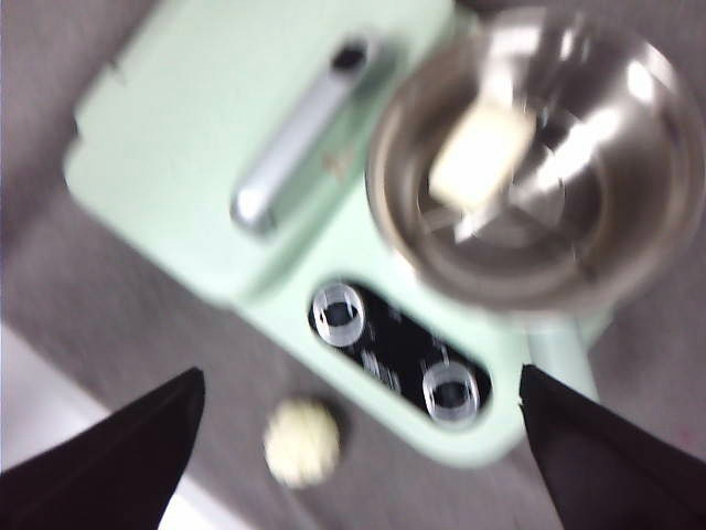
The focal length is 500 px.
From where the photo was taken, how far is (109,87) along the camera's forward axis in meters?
0.333

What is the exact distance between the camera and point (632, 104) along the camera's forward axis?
0.777 feet

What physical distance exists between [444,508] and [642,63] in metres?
0.311

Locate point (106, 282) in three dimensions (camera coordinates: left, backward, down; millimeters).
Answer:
(213, -417, 16)

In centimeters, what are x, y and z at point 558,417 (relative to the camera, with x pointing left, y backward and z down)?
(-3.9, -10.0, 3.1)

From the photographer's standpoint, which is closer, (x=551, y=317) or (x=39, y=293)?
(x=551, y=317)

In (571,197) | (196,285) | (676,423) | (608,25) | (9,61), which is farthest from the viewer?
(9,61)

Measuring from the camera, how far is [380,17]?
0.979 feet

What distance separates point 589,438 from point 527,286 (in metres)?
0.174

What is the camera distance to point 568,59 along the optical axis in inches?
9.67

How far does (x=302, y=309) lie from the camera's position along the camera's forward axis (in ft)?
1.090

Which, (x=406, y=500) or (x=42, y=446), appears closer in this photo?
(x=406, y=500)

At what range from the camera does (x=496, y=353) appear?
313 millimetres

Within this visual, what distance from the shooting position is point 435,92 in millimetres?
251

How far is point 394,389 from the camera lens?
1.050ft

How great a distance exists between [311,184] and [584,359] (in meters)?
0.179

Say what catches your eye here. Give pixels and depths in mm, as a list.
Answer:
- pale round blob [302, 443]: 355 mm

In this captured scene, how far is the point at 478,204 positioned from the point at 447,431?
146 millimetres
